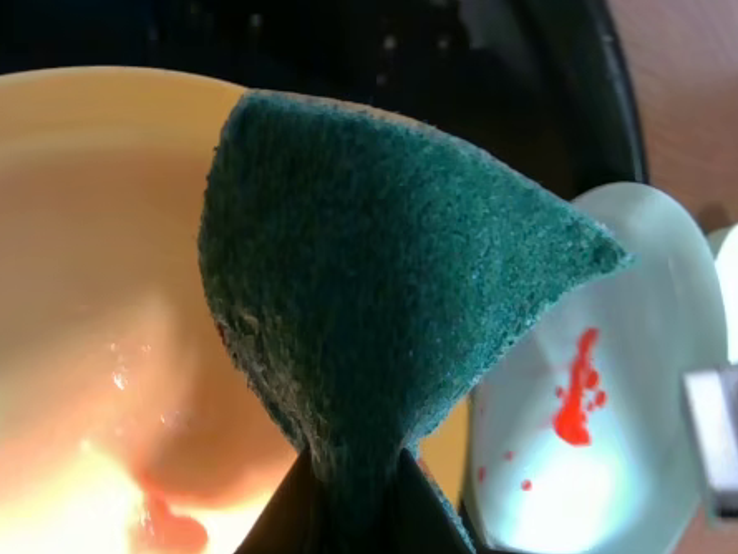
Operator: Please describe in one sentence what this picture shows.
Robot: A gripper holds a dark green, sponge-like piece of material above a yellow-orange dish and a pale dish marked with red smears, with a black object behind them.
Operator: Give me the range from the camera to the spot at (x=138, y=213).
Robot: 0.119 m.
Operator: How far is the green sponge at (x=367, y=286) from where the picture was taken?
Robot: 0.076 m.
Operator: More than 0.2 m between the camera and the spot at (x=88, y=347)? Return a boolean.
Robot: False
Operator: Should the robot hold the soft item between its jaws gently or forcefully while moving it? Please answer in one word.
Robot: Gently
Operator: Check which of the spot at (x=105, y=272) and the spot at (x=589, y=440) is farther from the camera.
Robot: The spot at (x=589, y=440).
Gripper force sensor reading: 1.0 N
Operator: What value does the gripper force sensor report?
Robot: The gripper force sensor reports 1.0 N.
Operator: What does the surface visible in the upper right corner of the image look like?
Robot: It is a plain surface of a brownish-pink colour.
